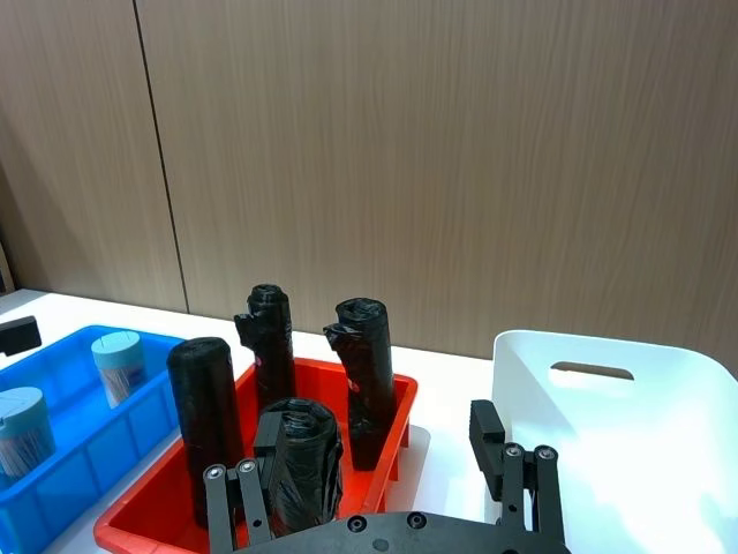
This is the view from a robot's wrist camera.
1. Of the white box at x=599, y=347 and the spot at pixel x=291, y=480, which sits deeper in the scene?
When the white box at x=599, y=347 and the spot at pixel x=291, y=480 are compared by camera distance, the farther is the white box at x=599, y=347.
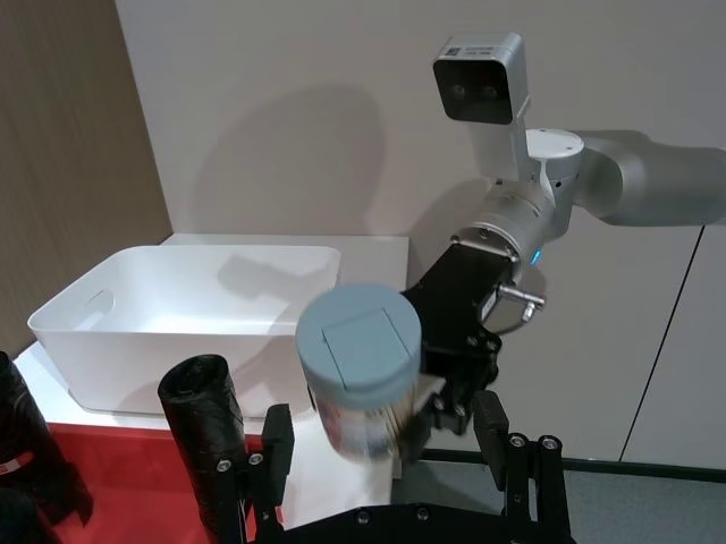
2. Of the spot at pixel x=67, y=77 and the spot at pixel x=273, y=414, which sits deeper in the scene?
When the spot at pixel x=67, y=77 and the spot at pixel x=273, y=414 are compared by camera distance, the farther is the spot at pixel x=67, y=77.
